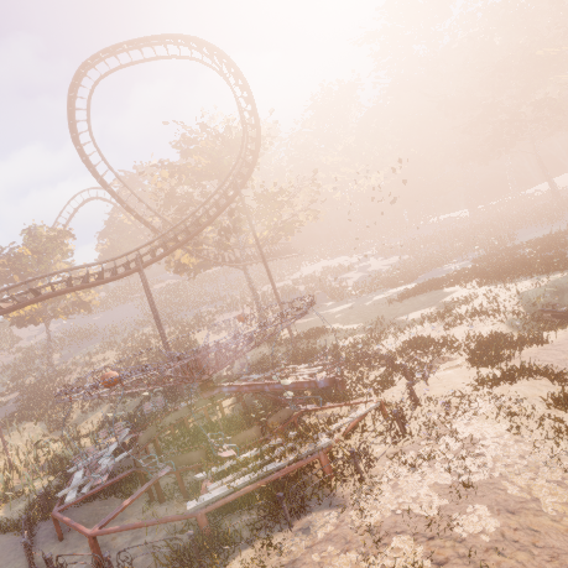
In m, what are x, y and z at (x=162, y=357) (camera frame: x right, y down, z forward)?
(-11.11, 6.53, 35.00)

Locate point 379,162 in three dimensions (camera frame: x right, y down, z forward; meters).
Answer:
(14.21, -18.77, 62.04)

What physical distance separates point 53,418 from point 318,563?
93.6 ft

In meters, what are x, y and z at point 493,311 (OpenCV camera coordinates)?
(9.25, 1.17, 19.04)

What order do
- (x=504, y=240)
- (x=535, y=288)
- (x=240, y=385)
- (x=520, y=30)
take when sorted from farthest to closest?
(x=520, y=30) > (x=504, y=240) > (x=535, y=288) > (x=240, y=385)

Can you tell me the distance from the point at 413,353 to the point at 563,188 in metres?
70.6

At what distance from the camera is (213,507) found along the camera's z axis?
9095mm

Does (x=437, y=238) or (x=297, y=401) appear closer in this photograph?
(x=297, y=401)

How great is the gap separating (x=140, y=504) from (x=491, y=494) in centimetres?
1082

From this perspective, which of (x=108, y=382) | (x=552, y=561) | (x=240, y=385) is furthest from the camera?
(x=240, y=385)

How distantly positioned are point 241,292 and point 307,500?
4683cm

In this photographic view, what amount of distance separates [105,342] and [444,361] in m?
42.8

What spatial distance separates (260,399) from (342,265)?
37.4 m

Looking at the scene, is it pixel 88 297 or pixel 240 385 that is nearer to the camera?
pixel 240 385

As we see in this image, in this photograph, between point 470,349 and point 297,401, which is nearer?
point 297,401

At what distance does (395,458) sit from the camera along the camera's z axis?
10.0 meters

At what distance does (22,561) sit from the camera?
11.2 m

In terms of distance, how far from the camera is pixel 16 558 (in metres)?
11.4

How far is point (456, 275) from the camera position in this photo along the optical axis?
2977 cm

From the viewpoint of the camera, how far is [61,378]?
38695 mm

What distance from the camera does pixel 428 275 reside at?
127 ft

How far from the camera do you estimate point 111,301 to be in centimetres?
7399

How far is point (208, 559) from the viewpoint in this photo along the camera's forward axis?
8395mm
